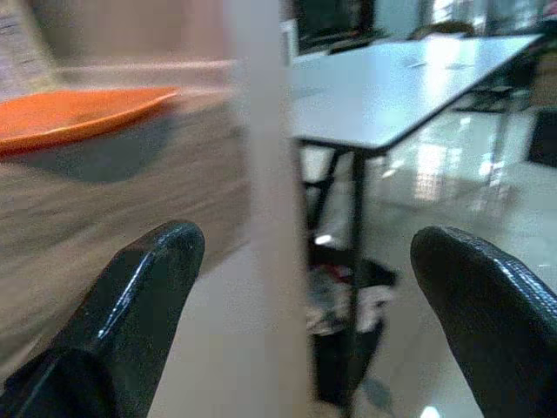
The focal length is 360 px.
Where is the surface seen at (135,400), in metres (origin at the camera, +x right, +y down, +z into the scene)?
(-0.028, 0.036, 0.066)

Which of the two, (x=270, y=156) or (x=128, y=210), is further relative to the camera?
(x=270, y=156)

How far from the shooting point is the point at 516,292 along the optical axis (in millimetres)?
66

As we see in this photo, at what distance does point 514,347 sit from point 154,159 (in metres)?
0.311

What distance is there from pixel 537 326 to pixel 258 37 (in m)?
0.401

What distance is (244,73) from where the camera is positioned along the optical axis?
39.1 cm

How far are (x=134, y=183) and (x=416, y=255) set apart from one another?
0.901 ft

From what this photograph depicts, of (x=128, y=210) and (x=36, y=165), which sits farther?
(x=128, y=210)

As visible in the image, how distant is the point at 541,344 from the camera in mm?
59

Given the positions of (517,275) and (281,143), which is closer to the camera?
(517,275)

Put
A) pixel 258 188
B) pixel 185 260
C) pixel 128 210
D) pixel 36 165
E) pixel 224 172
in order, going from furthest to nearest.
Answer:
pixel 258 188, pixel 224 172, pixel 128 210, pixel 36 165, pixel 185 260

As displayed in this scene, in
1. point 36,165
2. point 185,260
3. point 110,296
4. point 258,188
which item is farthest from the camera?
point 258,188

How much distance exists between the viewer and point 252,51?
0.392 meters

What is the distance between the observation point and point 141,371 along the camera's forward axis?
0.222ft

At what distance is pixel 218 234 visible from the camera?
42.6 cm

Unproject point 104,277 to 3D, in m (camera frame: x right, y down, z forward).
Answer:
(-0.035, 0.013, 0.068)

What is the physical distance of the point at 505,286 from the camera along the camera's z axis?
0.068 metres

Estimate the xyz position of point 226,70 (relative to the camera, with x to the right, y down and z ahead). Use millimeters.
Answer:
(-62, -147, 375)

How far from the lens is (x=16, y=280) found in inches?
10.04

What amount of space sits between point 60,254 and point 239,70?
0.251 meters

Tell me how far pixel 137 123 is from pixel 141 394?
272 millimetres

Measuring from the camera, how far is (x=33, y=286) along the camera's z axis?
0.266 metres

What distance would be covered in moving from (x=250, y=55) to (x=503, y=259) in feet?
1.229
